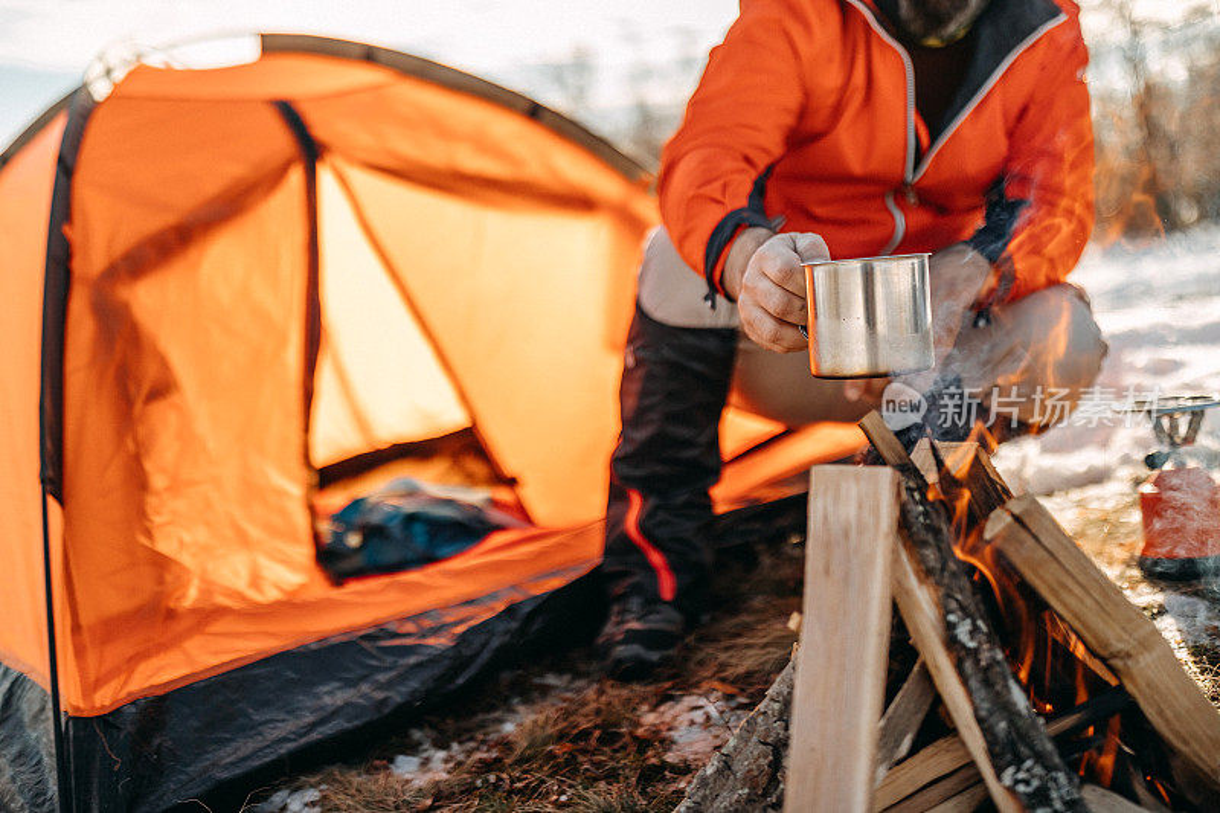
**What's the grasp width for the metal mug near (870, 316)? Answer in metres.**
around 0.088 m

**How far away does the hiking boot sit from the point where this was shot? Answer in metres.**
around 1.377 m

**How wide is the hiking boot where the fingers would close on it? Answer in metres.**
around 0.104 m

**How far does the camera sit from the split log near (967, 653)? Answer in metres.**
around 0.776 m

